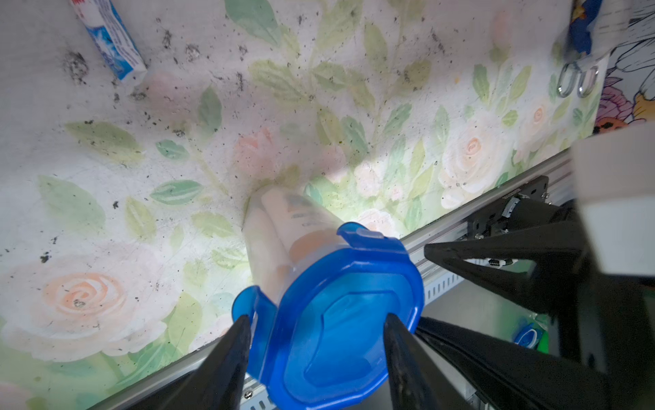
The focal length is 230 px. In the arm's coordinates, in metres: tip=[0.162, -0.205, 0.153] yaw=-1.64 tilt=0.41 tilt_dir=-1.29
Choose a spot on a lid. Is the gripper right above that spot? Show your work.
Lid: at (340, 319)
Spot straight below the gripper: (315, 318)
Error right in the image ≈ 0.012 m
Error up in the image ≈ -0.006 m
Image right, in the arm's axes = (cos(yaw), sin(yaw)) = (cos(-1.64), sin(-1.64)) = (-0.069, -0.998)
Image up, in the arm's axes = (-sin(yaw), cos(yaw)) = (0.998, -0.069)
Move = error right · image right + error up · image up = 0.012 · (-0.069, -0.998) + (-0.006) · (0.998, -0.069) = (-0.007, -0.012) m
New position = tip + move = (0.162, -0.205) + (-0.007, -0.012) = (0.155, -0.217) m
Length of the move = √((-0.007)² + (-0.012)²) = 0.014 m
Lined up (within 0.02 m)? 0.014 < 0.02, so yes
